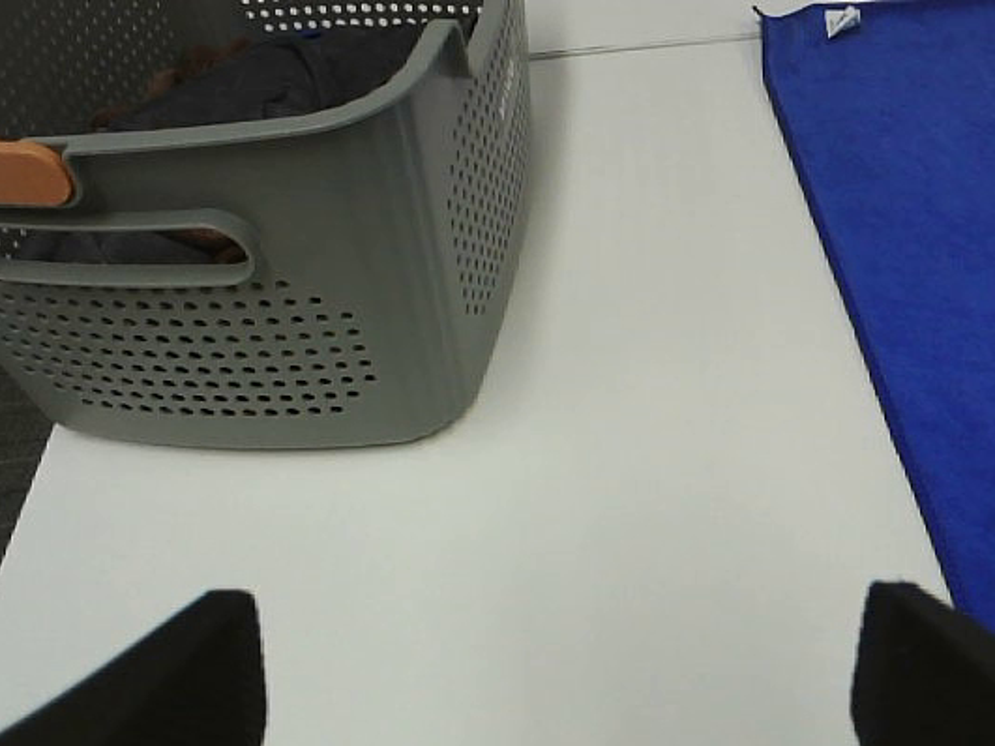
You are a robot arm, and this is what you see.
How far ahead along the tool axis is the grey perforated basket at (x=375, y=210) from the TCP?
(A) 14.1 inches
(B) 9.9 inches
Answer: B
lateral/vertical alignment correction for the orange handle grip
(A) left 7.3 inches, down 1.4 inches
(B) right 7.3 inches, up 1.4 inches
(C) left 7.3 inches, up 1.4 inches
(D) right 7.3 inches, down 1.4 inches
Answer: C
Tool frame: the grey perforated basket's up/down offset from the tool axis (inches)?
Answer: Up 0.7 inches.
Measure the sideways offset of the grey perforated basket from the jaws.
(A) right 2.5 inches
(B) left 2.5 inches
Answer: B
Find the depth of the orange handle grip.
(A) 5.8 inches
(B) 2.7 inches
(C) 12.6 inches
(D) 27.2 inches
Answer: C
